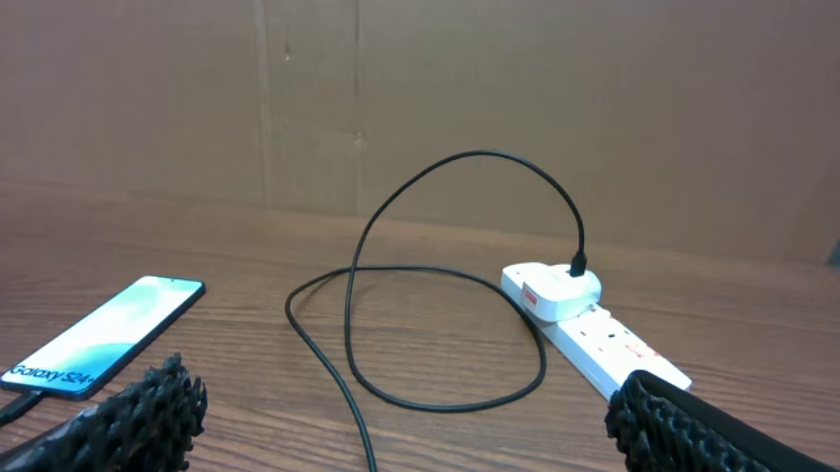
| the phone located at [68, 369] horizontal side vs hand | Left |
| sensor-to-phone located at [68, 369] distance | 33.3 cm |
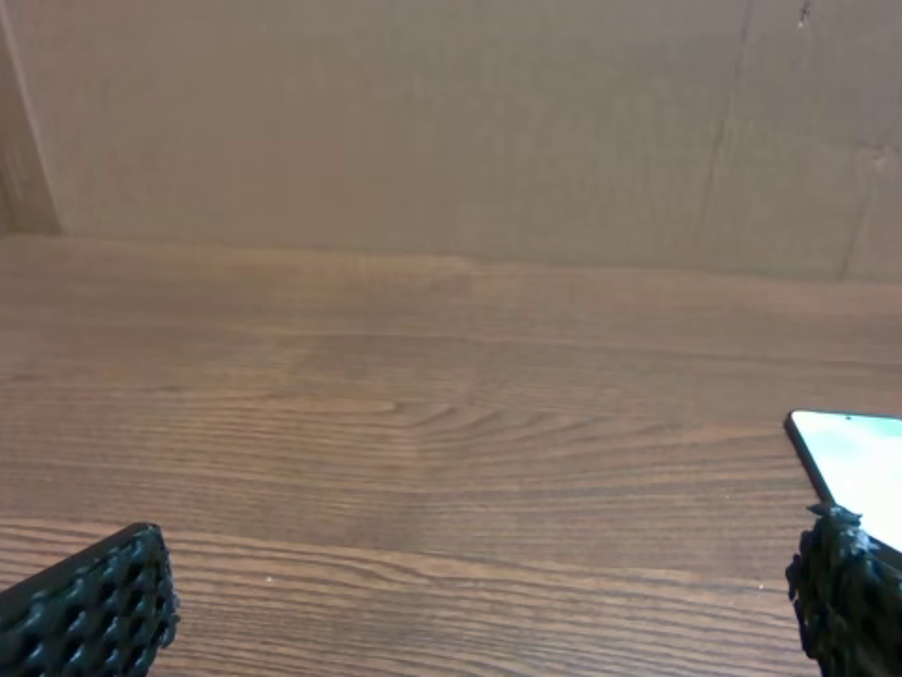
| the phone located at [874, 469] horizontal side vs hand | Right |
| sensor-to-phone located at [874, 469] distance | 34.4 cm |
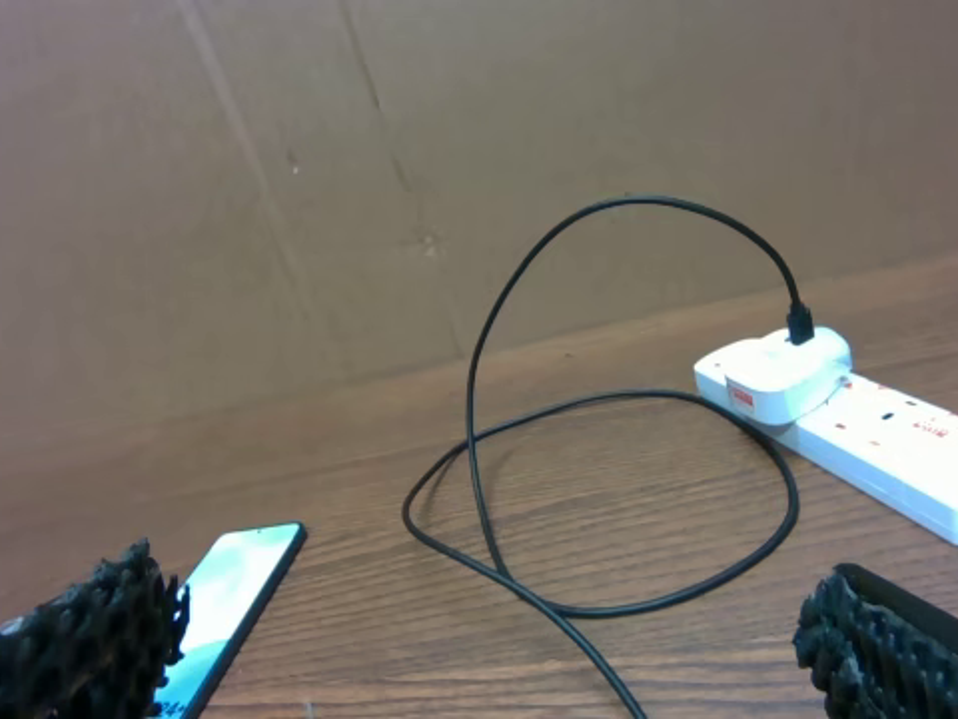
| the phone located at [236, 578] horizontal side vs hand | Left |
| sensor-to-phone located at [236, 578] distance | 42.8 cm |
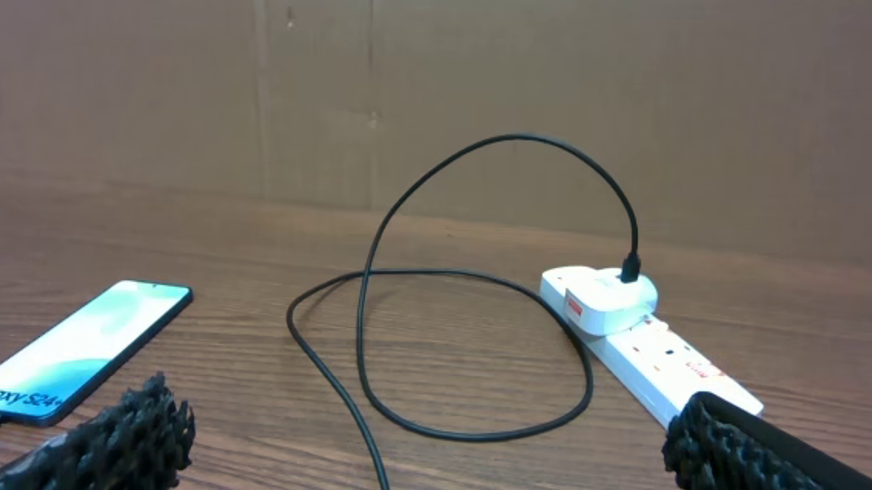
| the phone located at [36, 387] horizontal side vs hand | Left |
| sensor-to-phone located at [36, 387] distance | 33.5 cm |
